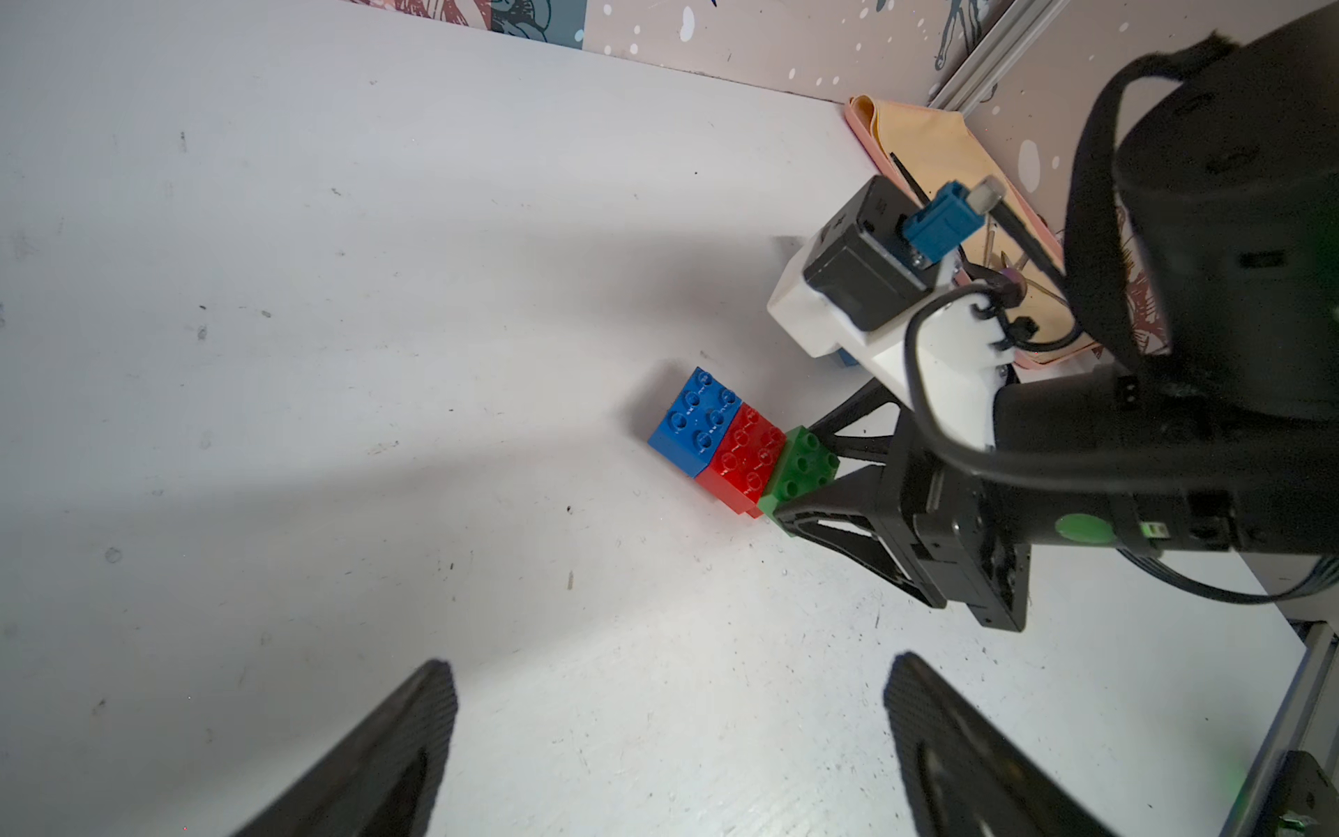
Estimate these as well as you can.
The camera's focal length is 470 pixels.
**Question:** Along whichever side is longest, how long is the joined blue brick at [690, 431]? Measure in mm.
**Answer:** 51mm

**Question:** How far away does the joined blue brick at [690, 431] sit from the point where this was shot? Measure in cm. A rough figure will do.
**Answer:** 26cm

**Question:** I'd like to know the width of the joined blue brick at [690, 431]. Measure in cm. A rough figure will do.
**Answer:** 3cm

